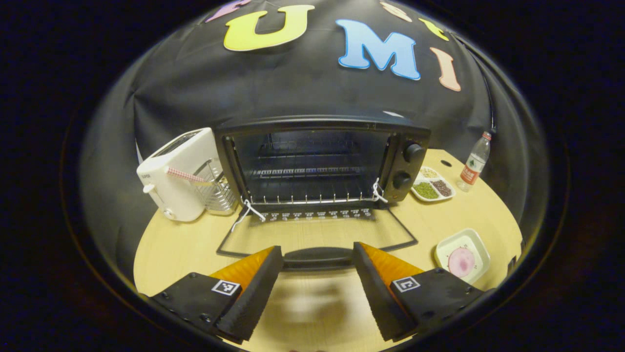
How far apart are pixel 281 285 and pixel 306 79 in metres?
0.594

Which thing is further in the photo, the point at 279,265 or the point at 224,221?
the point at 224,221

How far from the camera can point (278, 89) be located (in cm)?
42.5

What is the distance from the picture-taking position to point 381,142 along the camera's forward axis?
24.2 cm

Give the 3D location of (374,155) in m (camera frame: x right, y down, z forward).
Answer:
(0.117, -0.049, 0.276)

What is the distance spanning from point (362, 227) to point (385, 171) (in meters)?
0.124

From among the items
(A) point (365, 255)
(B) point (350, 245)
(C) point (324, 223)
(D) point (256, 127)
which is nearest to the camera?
(A) point (365, 255)

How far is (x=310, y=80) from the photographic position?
16.49 inches

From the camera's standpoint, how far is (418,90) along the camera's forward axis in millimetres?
430

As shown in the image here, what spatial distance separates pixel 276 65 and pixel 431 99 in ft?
2.126

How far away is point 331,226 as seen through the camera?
27.4 centimetres

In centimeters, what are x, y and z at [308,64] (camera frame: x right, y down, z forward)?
(-1.4, -42.0, 38.1)

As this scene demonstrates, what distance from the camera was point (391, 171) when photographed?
0.799 ft

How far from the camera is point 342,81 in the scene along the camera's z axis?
1.397 feet

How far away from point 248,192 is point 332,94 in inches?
17.14

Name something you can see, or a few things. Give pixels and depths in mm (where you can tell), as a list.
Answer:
- pink round slice (461, 261)
- white toaster (176, 171)
- wire basket (215, 188)
- plastic water bottle (475, 161)
- bench (185, 234): 240 mm
- wire rack (312, 195)

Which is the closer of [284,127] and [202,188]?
[284,127]

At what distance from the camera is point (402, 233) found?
243 millimetres
